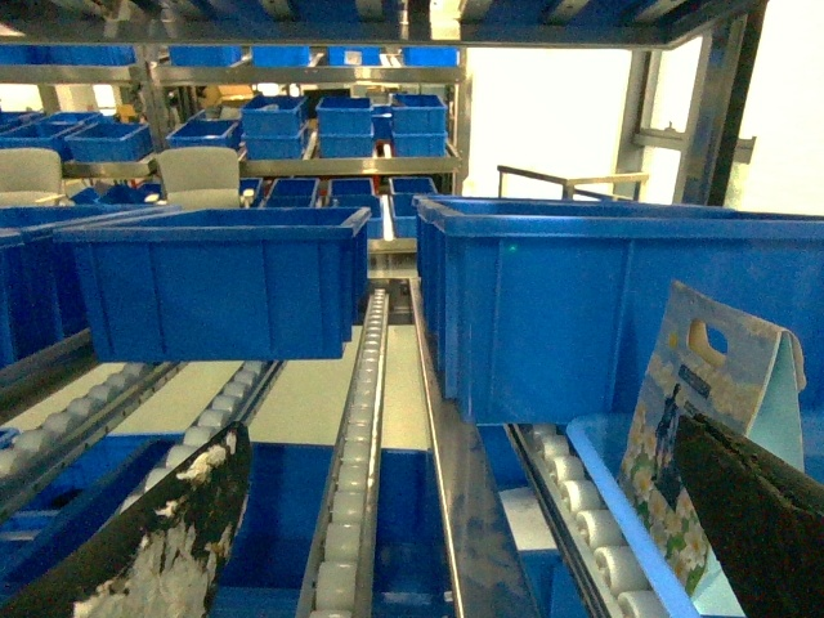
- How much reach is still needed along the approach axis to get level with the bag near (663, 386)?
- Approx. 17.9 cm.
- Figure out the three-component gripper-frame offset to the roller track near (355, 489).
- Left by 5.9 cm / down by 24.2 cm / forward by 20.0 cm.
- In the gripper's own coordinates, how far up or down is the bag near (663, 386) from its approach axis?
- Down by 12.8 cm.
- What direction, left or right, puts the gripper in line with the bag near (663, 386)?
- Right.
